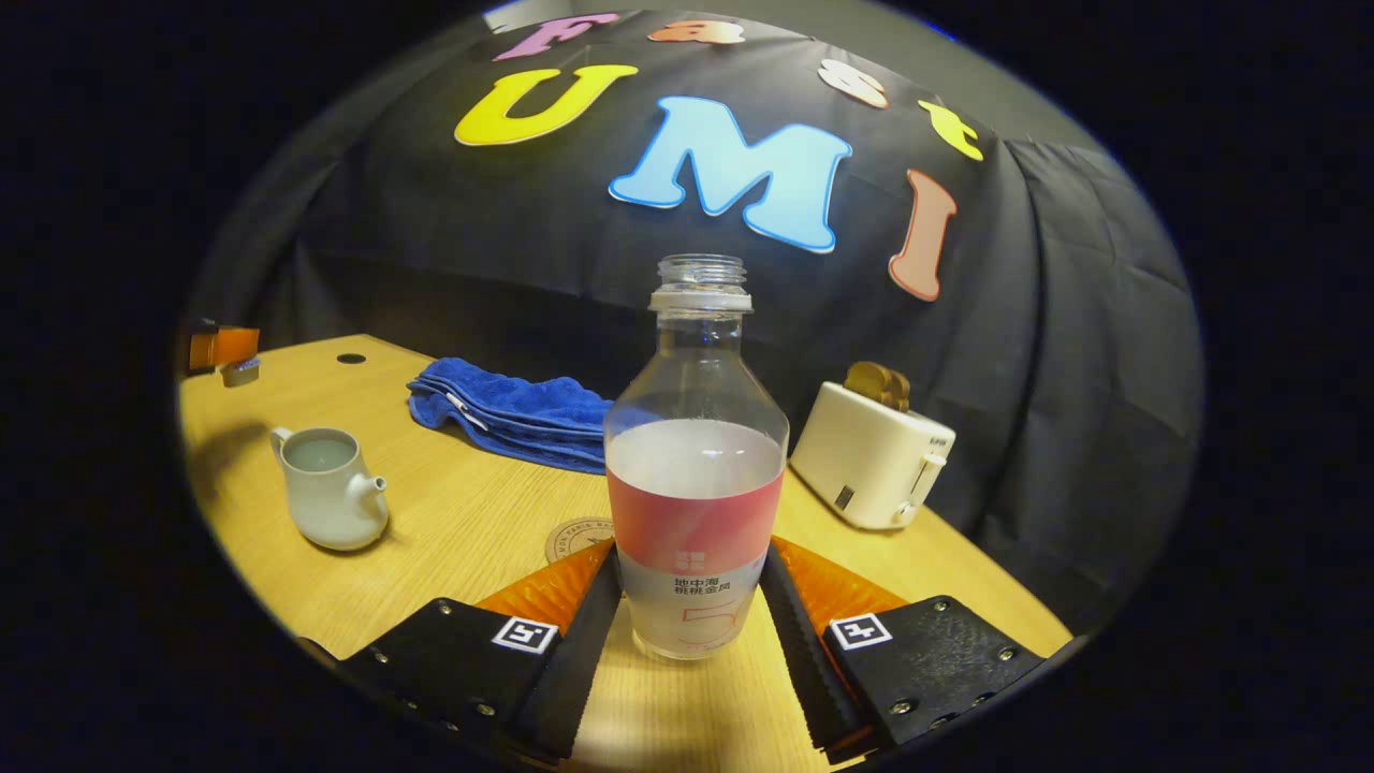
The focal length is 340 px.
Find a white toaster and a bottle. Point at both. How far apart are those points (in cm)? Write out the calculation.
White toaster: at (871, 454), depth ≈ 33.0 cm
Bottle: at (693, 420), depth ≈ 8.9 cm
Offset across the image ≈ 20.6 cm
Depth offset = 33.0 − 8.9 = 24.1 cm
Straight-line distance = √(offset across the image² + depth offset²) = √(20.6² + 24.1²) = 31.7 cm
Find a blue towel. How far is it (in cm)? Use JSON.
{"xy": [527, 420], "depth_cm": 32.1}
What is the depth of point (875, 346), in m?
0.489
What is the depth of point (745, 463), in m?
0.088
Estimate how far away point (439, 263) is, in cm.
42.1
